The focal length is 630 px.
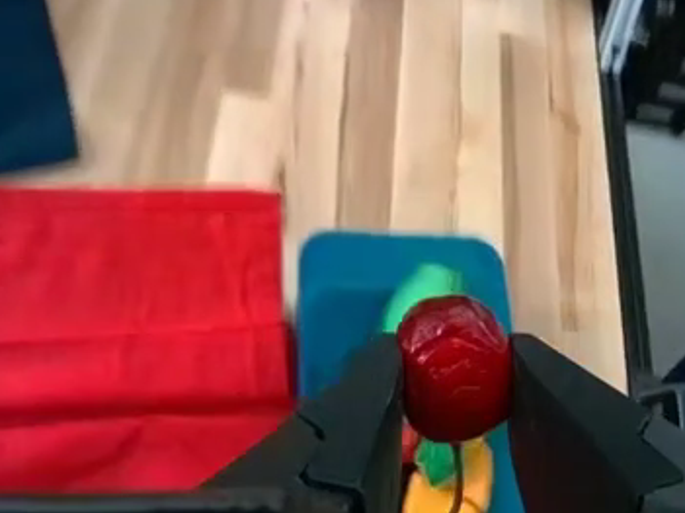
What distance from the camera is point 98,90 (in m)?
0.46

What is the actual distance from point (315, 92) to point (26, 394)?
284 mm

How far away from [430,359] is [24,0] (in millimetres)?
492

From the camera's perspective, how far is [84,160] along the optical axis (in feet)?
1.45

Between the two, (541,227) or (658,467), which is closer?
(658,467)

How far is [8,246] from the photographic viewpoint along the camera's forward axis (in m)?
0.41

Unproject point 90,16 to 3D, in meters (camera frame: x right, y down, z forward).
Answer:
(-0.185, -0.178, 0.486)

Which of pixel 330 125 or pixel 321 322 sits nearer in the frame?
pixel 321 322

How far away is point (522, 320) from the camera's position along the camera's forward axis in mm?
445

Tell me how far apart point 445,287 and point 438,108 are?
0.593 feet

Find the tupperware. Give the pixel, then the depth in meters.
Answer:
[365, 281], 0.428 meters

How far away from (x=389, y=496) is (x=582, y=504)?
0.083ft

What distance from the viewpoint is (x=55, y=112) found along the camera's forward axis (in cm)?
44.8

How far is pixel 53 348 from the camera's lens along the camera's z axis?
387 mm

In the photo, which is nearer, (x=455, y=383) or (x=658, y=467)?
(x=658, y=467)

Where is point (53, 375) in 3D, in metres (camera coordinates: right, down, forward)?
(-0.164, 0.068, 0.378)

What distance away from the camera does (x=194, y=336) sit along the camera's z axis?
401 mm

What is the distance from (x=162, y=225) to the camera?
432 mm
